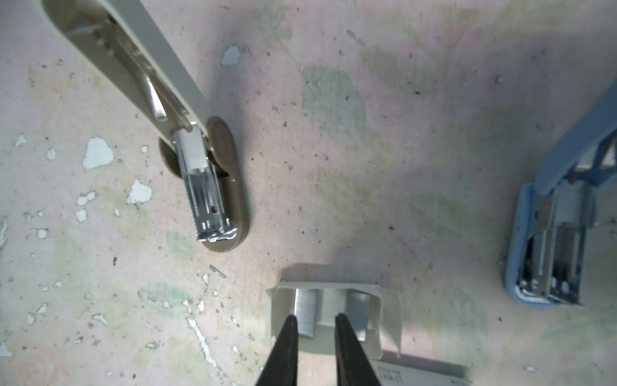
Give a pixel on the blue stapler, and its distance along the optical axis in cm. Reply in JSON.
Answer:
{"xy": [550, 247], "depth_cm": 10.0}

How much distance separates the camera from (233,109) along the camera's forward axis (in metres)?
0.126

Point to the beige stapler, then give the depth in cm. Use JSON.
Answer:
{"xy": [214, 187], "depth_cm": 11.0}

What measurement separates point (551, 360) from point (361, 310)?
10.8cm

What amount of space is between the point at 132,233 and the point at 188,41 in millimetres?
113

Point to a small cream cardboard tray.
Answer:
(389, 310)

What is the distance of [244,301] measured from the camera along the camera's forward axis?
5.11 inches

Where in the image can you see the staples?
(305,309)

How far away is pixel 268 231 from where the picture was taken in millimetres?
127

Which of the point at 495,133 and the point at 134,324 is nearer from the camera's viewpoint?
the point at 495,133

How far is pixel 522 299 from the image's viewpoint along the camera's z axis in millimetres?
112

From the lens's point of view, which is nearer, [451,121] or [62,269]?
[451,121]

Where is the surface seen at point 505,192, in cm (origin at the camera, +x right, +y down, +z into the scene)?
(10.2, -0.5, 11.6)

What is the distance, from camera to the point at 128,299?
13.6cm

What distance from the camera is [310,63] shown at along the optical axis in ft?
0.398

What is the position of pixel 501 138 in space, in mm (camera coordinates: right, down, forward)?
(99, -32, 115)

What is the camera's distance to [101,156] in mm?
134

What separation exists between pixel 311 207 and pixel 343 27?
94 millimetres

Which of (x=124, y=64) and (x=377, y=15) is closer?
(x=124, y=64)

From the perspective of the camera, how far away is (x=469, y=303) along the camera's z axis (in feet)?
0.392

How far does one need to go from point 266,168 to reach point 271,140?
15 mm

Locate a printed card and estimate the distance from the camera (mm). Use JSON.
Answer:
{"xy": [417, 374], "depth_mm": 119}
